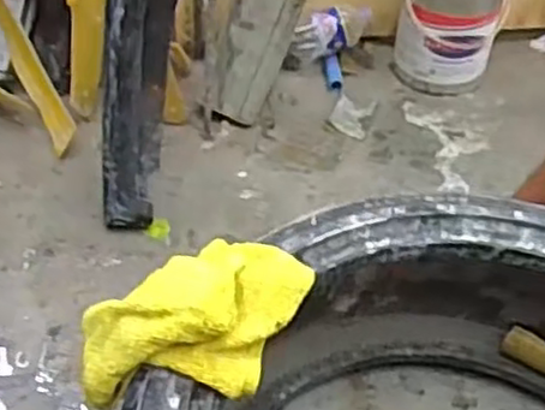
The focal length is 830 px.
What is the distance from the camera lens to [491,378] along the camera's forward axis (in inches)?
42.13

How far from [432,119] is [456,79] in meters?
0.092

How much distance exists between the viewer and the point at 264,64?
132.0 centimetres

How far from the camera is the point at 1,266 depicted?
116.2 centimetres

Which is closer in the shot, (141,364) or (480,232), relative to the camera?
(141,364)

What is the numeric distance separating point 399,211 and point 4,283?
22.41 inches

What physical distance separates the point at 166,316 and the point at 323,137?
734 millimetres

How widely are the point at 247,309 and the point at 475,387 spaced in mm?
422

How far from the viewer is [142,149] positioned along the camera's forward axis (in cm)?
119.9

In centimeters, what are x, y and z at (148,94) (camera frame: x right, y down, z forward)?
(-17.3, -15.1, 116.4)

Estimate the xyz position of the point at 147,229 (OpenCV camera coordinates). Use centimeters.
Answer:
(-18.5, 3.7, 122.0)

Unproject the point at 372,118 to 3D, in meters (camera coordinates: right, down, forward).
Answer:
(0.172, -0.146, 1.459)

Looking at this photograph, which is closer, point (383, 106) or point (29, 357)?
point (29, 357)

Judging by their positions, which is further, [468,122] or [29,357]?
[468,122]

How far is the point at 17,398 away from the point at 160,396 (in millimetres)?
362

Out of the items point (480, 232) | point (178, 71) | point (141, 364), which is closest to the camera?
point (141, 364)

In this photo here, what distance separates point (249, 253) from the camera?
2.654 feet

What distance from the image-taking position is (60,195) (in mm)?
1285

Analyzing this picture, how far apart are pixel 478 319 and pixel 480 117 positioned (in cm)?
49.3

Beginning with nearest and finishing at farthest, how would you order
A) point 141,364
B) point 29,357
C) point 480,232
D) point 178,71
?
point 141,364
point 480,232
point 29,357
point 178,71

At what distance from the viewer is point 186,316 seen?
721mm

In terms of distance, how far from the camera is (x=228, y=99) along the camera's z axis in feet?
4.578

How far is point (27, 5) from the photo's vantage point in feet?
4.576
